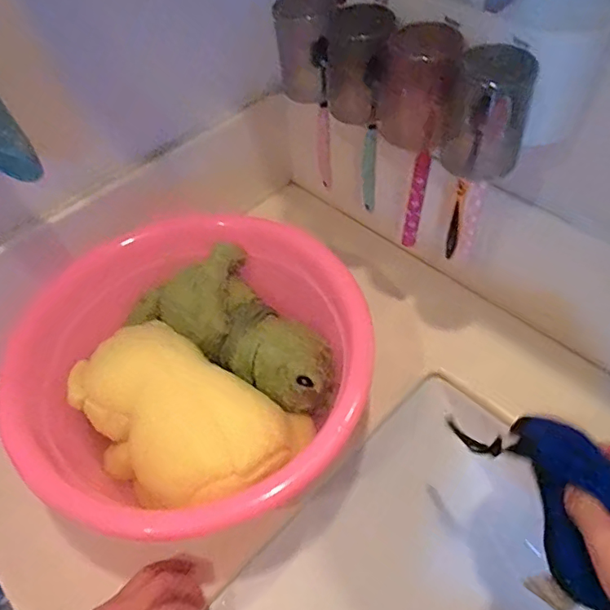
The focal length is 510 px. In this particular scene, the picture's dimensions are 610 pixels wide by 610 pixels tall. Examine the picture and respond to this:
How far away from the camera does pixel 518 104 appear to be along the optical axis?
0.396 meters

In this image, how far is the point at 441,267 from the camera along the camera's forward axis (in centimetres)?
64.9

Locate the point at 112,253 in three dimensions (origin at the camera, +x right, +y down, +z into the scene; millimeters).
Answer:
(-205, -55, 546)

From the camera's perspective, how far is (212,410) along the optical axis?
17.74 inches

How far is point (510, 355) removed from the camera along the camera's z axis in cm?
60.0

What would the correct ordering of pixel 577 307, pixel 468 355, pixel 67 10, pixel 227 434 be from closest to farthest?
pixel 227 434 < pixel 67 10 < pixel 577 307 < pixel 468 355

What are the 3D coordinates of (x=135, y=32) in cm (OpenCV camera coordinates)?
(-18.4, -29.7, 55.7)

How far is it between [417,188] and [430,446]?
300 mm

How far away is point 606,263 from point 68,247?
0.609 m

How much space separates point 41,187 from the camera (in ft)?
1.835

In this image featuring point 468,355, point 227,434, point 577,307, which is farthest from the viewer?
point 468,355

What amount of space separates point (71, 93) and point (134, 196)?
0.455ft

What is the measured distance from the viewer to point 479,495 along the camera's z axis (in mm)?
616

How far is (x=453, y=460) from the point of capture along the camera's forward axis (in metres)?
0.608

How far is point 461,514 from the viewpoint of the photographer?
61.7 cm

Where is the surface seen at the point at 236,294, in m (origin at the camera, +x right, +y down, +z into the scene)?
(-0.073, -0.011, 0.543)

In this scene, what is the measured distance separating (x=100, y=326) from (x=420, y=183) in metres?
0.369

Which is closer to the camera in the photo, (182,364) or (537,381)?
(182,364)

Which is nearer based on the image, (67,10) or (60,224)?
(67,10)

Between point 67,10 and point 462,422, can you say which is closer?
point 67,10

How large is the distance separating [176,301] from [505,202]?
0.375m

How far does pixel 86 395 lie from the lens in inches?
19.05

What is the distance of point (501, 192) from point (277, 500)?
40.2cm
